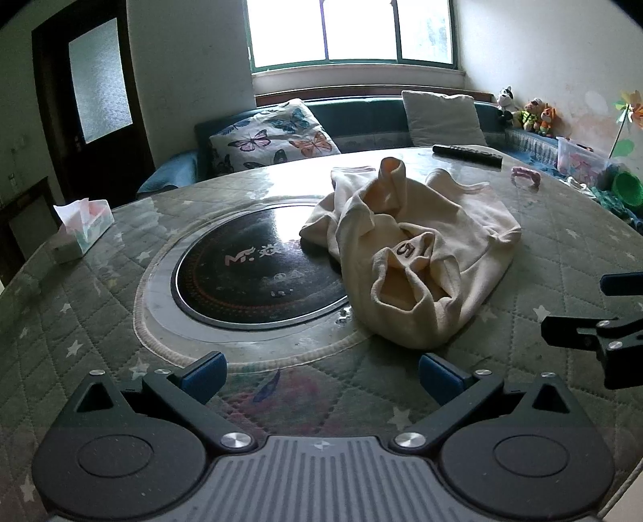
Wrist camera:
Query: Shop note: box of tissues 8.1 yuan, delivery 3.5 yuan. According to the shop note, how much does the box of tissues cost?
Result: The box of tissues costs 8.1 yuan.
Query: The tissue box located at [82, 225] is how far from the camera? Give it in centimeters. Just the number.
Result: 38
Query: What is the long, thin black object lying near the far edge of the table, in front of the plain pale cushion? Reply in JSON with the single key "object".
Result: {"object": "remote control"}
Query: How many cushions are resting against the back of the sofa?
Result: Two cushions
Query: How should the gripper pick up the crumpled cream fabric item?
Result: Pinch a raised fold of the fabric between the fingers and lift it slowly so it doesn't drag across the table.
